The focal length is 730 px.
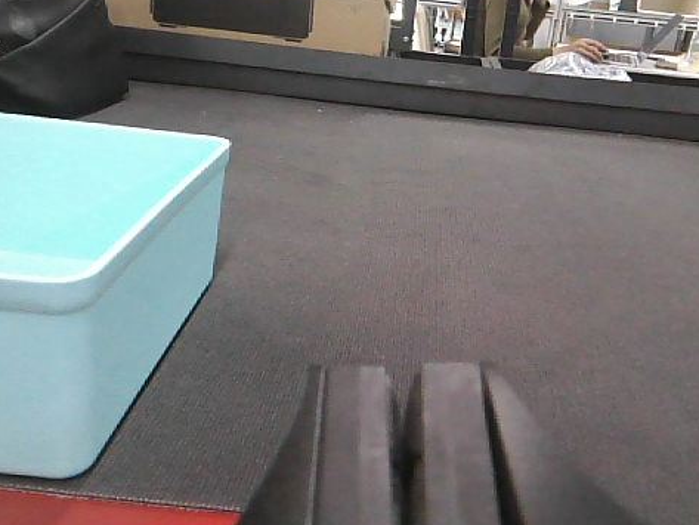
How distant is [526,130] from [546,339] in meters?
0.614

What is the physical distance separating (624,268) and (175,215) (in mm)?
389

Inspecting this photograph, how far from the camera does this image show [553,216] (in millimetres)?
716

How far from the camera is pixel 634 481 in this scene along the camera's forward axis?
368 mm

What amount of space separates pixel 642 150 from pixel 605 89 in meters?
0.127

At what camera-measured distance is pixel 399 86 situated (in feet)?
3.692

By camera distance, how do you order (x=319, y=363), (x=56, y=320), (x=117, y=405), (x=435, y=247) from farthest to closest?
1. (x=435, y=247)
2. (x=319, y=363)
3. (x=117, y=405)
4. (x=56, y=320)

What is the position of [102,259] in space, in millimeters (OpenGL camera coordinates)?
(-104, 2, -321)

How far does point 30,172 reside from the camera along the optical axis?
20.28 inches

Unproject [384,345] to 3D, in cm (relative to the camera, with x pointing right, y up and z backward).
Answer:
(2.3, -5.2, -46.6)

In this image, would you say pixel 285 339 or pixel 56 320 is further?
pixel 285 339

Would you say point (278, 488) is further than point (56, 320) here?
No

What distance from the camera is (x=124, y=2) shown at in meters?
1.118

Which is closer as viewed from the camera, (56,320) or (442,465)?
(442,465)

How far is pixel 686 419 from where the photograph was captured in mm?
421

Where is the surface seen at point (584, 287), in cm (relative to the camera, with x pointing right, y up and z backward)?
(18.5, -2.0, -57.1)

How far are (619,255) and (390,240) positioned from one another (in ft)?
0.670

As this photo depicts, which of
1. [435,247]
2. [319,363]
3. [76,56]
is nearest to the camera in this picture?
[319,363]

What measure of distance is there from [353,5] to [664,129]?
0.513 m

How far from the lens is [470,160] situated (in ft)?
2.876

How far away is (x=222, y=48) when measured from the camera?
3.676 ft

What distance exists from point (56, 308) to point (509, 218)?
472 millimetres

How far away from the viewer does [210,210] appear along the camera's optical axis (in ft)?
1.618
